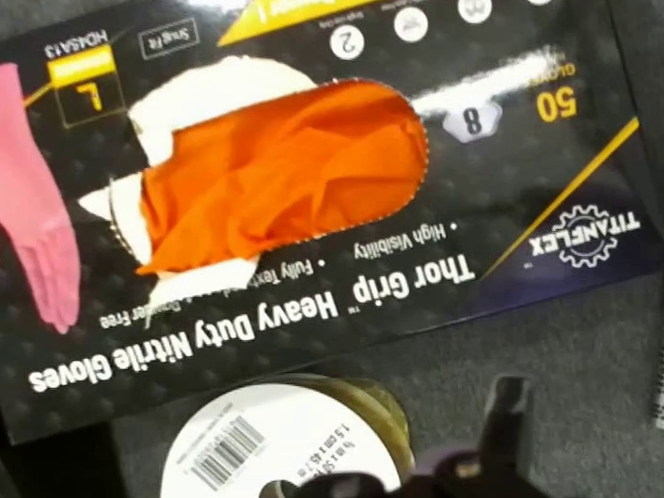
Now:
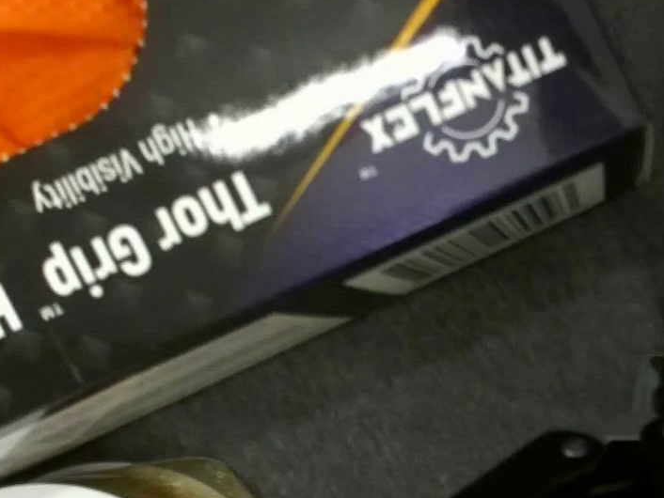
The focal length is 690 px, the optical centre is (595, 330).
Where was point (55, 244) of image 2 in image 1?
[361, 276]
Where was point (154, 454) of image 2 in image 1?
[344, 373]
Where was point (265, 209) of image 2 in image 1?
[472, 275]
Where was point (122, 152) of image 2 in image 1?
[403, 235]
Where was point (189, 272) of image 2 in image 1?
[426, 300]
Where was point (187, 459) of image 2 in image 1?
[363, 379]
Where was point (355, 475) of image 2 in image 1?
[466, 406]
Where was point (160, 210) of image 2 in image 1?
[418, 267]
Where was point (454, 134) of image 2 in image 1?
[576, 253]
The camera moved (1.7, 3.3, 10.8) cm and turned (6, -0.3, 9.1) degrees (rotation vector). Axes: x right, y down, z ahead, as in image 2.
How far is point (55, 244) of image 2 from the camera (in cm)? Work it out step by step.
In image 1: (361, 276)
Lens distortion: small
Without the rotation = (361, 276) rotated by (-6, 0.3, -9.1) degrees = (365, 385)
Disparity in x = 365 - 55 = 310 px
Pixels from centre = 365 - 595 = -230 px
Depth = (focal length × move right - pixels from centre × move ahead) / disparity = (690 × 1.7 - (-230) × 10.8) / 310 = (1173 - (-2484)) / 310 = 3657 / 310 = 11.8 cm
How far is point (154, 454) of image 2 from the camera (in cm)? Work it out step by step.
In image 1: (344, 373)
Lens distortion: small
Without the rotation = (344, 373) rotated by (-6, 0.3, -9.1) degrees = (360, 485)
Disparity in x = 360 - 154 = 206 px
Pixels from centre = 360 - 595 = -235 px
Depth = (focal length × move right - pixels from centre × move ahead) / disparity = (690 × 1.7 - (-235) × 10.8) / 206 = (1173 - (-2538)) / 206 = 3711 / 206 = 18.0 cm
